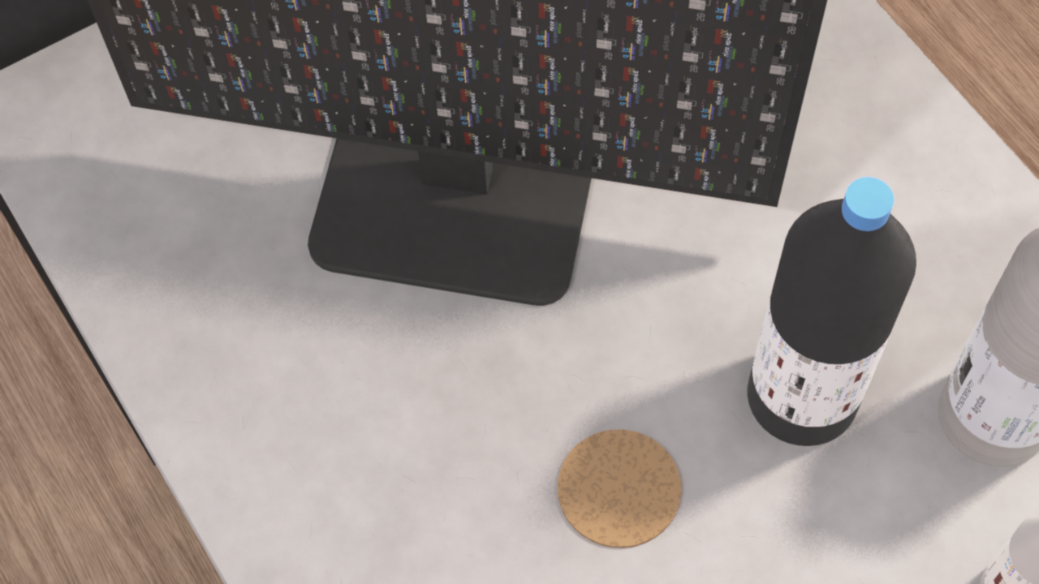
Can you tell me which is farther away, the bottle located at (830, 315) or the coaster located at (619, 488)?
The coaster is further away.
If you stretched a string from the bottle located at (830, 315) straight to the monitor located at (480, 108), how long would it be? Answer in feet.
Around 1.1 feet, point to point.
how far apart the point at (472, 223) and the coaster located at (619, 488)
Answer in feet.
Just about 0.8 feet.
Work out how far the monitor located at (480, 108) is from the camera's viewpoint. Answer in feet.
It's 4.1 feet away.
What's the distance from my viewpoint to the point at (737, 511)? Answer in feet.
4.2 feet from the camera.
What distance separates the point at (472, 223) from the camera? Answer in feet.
Close to 4.5 feet.
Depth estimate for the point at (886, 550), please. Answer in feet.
I'd estimate 4.1 feet.
